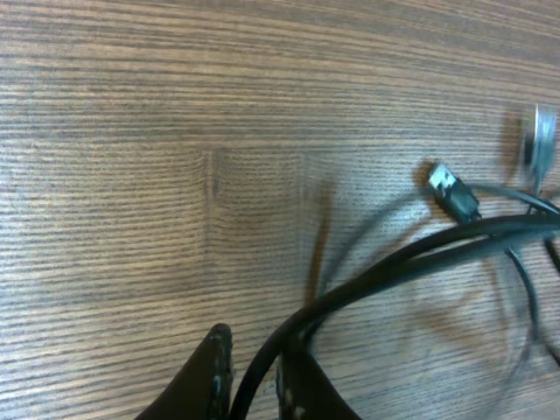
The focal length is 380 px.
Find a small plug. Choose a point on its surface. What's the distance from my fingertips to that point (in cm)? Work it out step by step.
Where the fingertips would meet: pixel (255, 345), depth ≈ 9.5 cm
Small plug: pixel (456, 198), depth ≈ 17.0 cm
Ahead = object depth − fingertip depth = 17.0 − 9.5 = 7.5 cm
Right of the fingertips ≈ 9.0 cm
Down from the fingertips ≈ -3.9 cm
Distance = √(ahead² + right² + down²) = √(7.5² + 9.0² + (-3.9)²) = 12.3 cm
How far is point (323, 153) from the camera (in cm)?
15.0
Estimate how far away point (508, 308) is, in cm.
19.2
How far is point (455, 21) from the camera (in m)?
0.171
